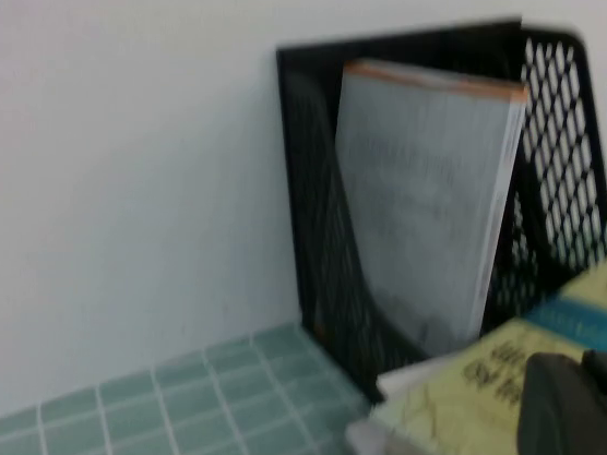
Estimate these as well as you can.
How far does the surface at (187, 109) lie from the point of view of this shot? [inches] 21.6 inches
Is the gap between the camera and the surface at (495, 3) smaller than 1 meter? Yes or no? Yes
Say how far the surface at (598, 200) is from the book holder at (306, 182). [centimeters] 24.5 centimeters
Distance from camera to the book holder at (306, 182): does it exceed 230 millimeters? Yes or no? Yes
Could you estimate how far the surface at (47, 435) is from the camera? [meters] 0.576 meters
